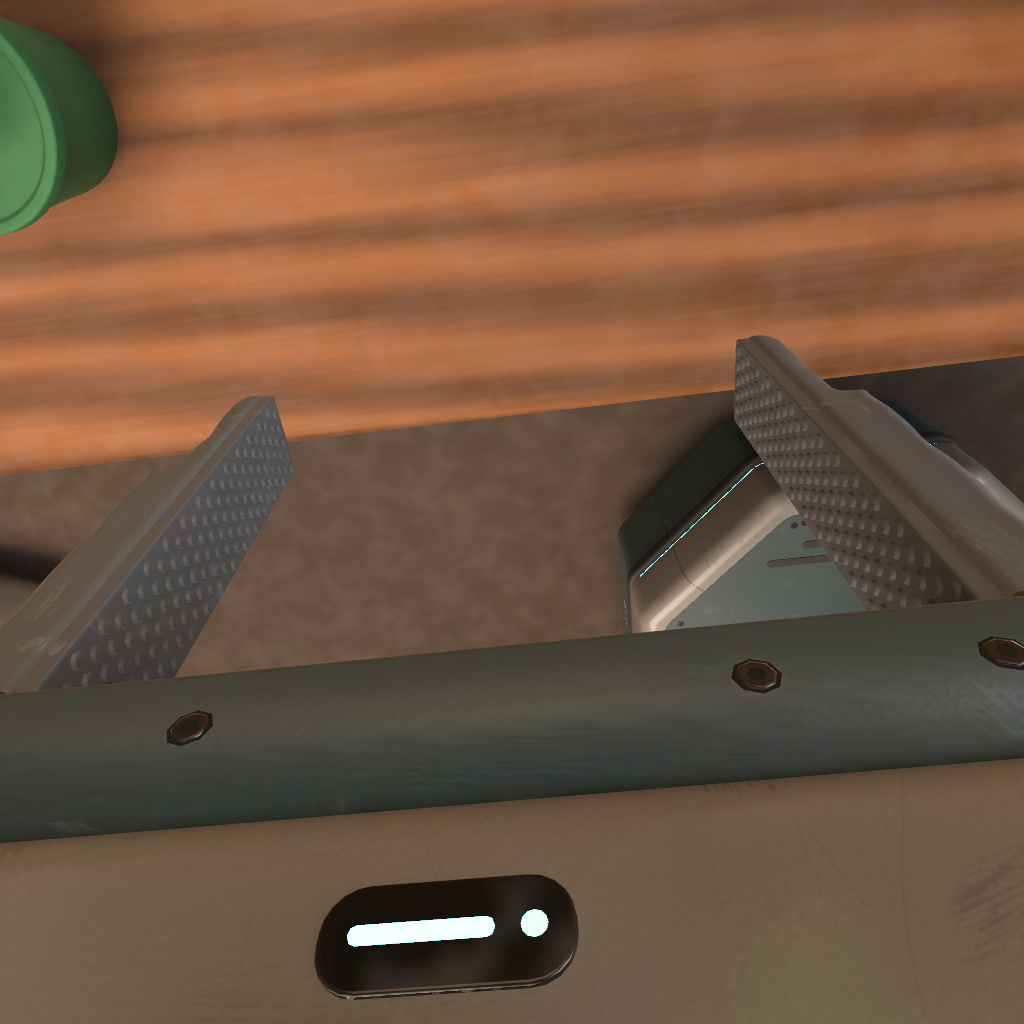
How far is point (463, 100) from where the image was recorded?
404 millimetres

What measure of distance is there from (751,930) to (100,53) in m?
0.503

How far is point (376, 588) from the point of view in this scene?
46.71 inches

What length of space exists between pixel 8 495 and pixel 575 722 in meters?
1.287

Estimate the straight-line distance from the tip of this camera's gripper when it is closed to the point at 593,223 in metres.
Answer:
0.277

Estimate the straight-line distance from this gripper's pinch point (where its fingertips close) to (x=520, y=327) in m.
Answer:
0.277

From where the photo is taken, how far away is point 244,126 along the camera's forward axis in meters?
0.410

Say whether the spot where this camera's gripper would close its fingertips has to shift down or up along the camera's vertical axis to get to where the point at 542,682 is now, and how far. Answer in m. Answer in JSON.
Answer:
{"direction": "down", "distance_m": 0.048}

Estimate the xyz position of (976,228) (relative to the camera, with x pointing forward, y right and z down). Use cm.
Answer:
(43.9, 28.2, -17.2)

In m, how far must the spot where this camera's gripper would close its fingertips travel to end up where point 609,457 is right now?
0.876

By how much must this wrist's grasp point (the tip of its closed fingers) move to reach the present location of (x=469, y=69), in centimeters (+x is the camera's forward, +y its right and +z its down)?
(19.1, -2.2, -21.3)

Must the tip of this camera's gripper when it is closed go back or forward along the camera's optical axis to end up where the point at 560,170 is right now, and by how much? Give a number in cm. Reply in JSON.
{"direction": "forward", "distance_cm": 21.6}

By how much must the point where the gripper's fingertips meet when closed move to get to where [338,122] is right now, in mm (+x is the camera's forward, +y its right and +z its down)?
(203, -97, -191)

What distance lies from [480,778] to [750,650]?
31 mm

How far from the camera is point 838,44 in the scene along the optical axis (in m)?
0.391

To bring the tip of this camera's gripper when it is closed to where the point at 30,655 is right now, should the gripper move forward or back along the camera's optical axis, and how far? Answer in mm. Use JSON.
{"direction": "back", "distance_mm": 98}

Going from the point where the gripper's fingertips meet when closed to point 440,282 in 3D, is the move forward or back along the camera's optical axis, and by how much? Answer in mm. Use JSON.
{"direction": "forward", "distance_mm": 248}

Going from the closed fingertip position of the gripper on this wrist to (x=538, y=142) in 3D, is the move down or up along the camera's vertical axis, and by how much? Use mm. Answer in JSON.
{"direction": "up", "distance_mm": 182}

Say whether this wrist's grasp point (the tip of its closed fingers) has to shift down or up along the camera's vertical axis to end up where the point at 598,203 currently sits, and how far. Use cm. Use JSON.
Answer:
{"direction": "up", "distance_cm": 15.4}

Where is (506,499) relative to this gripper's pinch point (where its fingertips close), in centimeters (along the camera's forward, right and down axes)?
(89.7, -0.7, 1.1)
